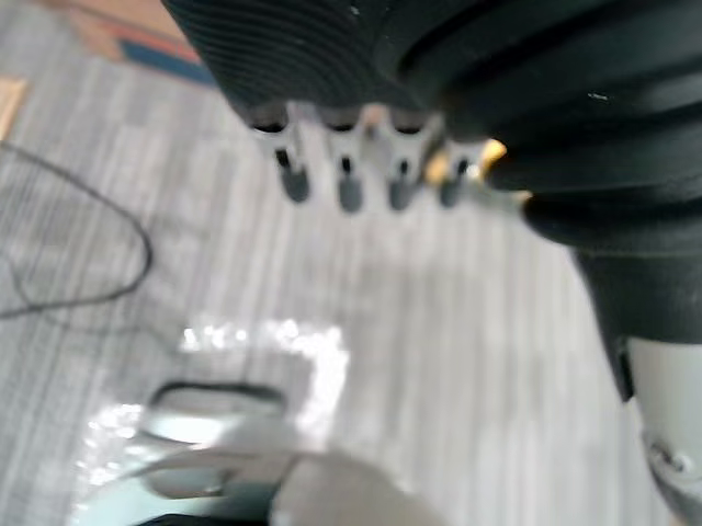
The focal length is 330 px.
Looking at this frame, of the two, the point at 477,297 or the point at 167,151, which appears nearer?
the point at 167,151

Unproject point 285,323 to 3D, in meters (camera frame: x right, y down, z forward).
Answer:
(-0.129, 0.085, 0.571)

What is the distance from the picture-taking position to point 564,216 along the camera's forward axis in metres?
0.06

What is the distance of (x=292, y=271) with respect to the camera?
59.2cm

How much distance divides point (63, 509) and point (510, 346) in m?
0.81

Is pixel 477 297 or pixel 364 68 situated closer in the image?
pixel 364 68

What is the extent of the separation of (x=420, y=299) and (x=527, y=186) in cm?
62.5

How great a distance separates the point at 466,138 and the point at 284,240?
0.55m

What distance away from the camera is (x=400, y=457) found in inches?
23.69

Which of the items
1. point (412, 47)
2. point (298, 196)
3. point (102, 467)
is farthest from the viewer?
point (102, 467)

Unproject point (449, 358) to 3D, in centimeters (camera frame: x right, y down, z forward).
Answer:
(18.3, 17.4, 68.2)

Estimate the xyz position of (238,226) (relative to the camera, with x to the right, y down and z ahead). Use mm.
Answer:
(-212, -84, 573)

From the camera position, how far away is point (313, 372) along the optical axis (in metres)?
0.57

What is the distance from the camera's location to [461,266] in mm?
739

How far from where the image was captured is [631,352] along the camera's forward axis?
0.342 ft

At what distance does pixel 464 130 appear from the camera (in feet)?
0.23

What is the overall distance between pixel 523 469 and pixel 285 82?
2.836 ft

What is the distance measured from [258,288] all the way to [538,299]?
65.7 cm

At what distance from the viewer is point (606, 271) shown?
95 mm

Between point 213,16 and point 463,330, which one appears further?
point 463,330

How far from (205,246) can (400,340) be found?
1.285 ft

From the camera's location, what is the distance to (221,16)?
0.06 metres

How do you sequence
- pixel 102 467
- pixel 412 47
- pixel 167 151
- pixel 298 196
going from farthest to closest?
1. pixel 167 151
2. pixel 102 467
3. pixel 298 196
4. pixel 412 47
